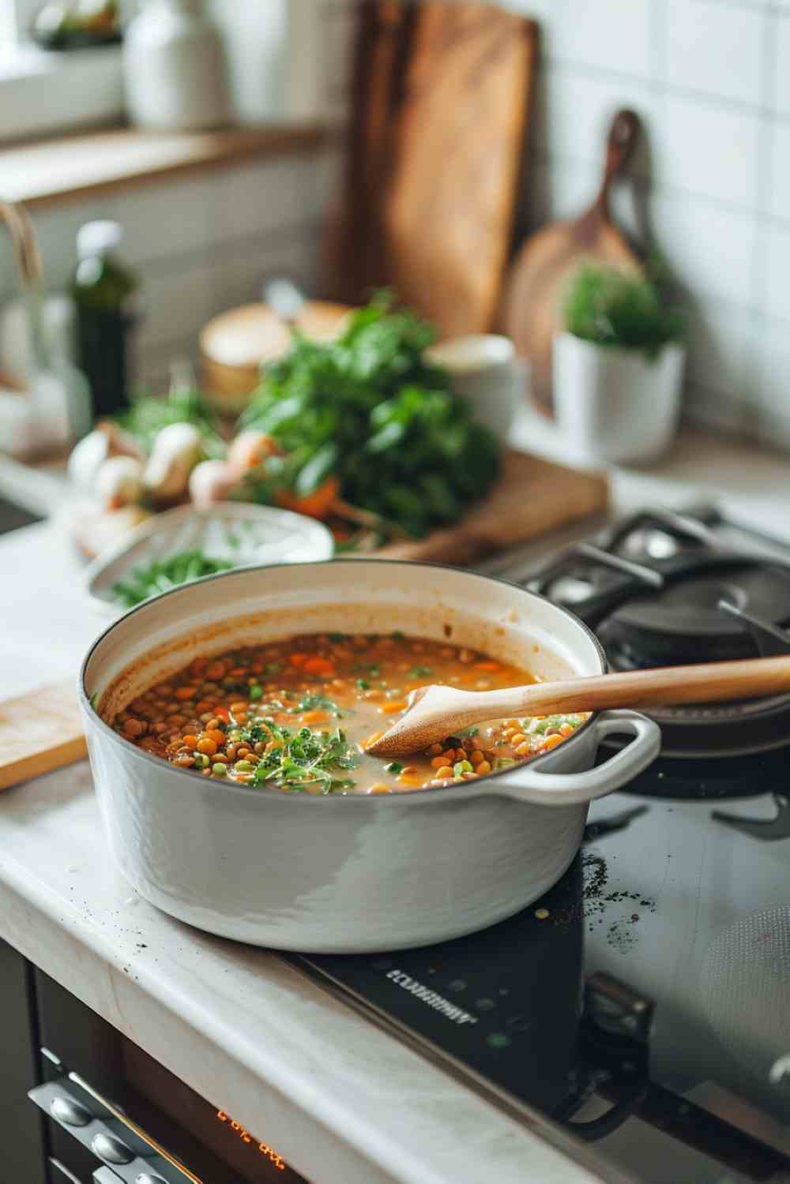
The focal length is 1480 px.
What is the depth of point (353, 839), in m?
0.798
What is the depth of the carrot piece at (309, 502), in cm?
142.5
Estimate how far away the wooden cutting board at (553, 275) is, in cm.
178.0
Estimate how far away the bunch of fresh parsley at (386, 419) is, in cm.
145.7
